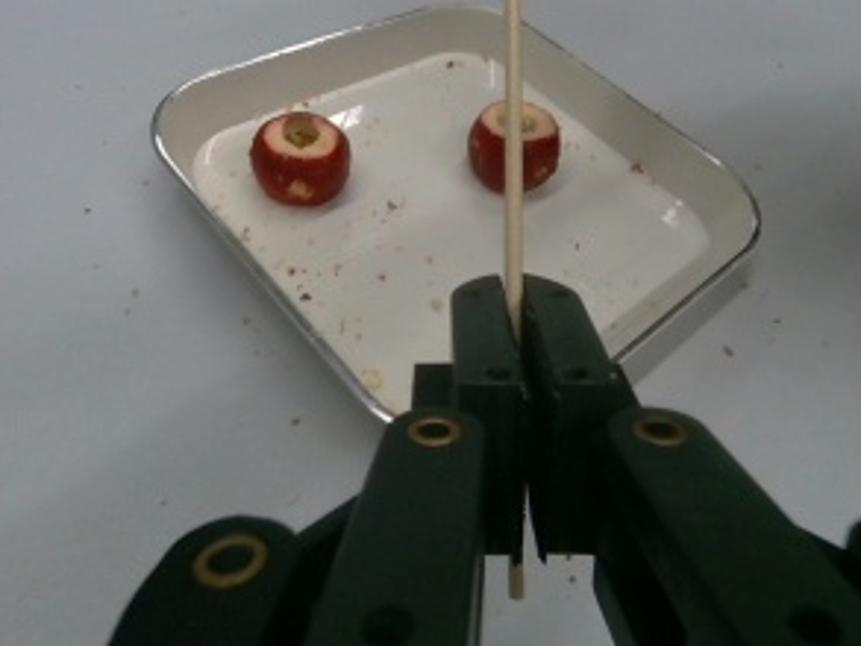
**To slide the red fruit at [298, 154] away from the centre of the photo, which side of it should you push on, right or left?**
right

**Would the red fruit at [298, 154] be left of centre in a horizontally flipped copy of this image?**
no

